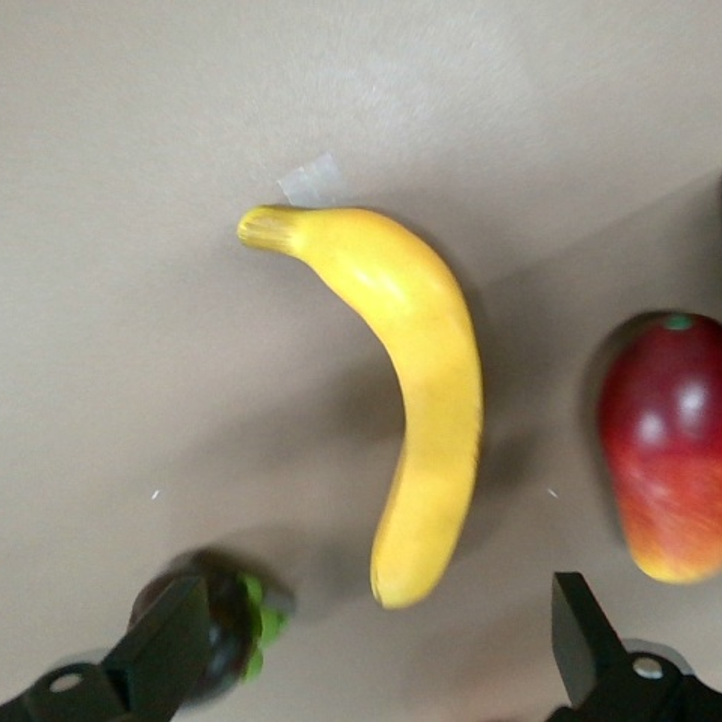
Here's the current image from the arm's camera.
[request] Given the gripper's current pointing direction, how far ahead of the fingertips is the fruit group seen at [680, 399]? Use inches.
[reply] 2.1 inches
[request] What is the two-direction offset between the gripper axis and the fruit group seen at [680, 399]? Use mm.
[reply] 106 millimetres to the right and 46 millimetres up
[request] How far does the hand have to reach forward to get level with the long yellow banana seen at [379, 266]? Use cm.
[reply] 6.1 centimetres
